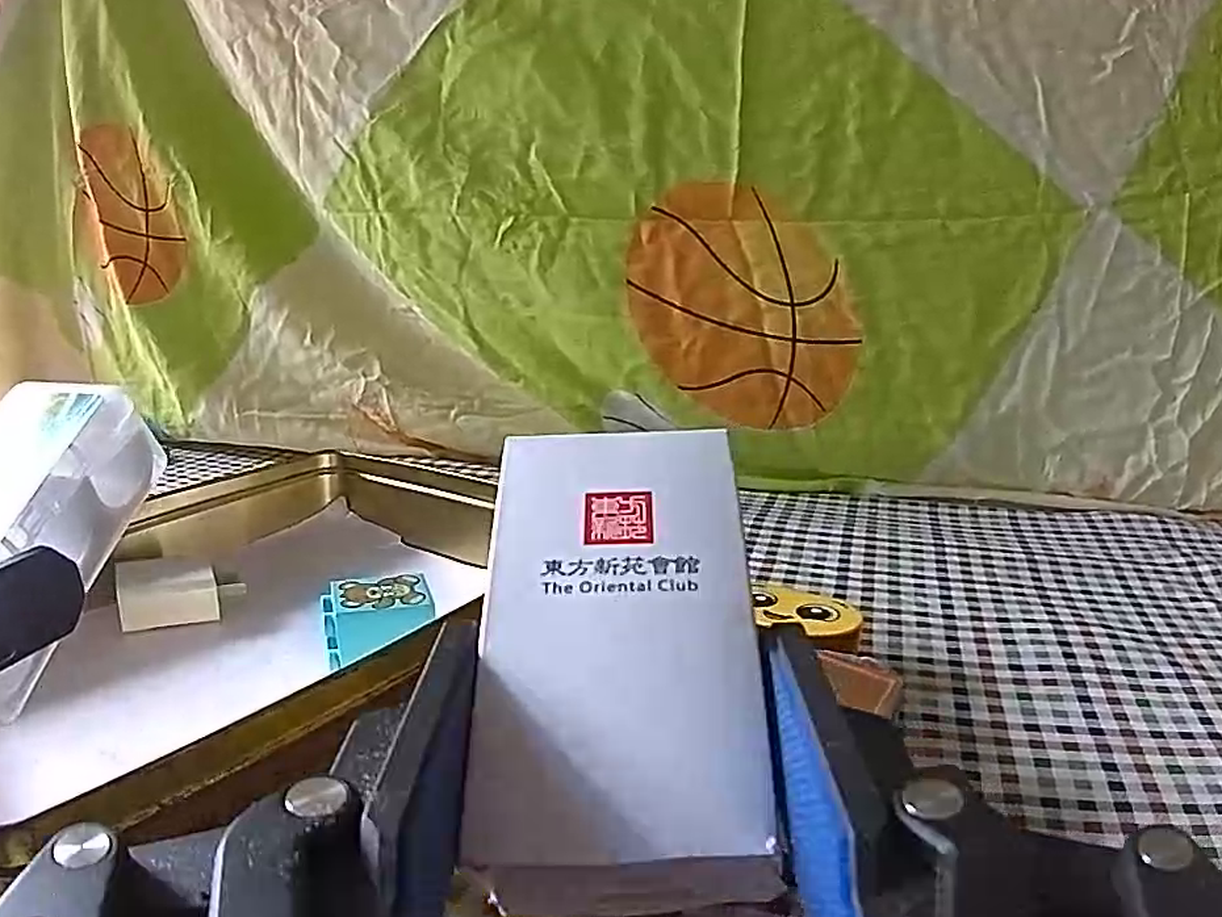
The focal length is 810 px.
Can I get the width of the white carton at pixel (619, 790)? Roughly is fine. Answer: 4 centimeters
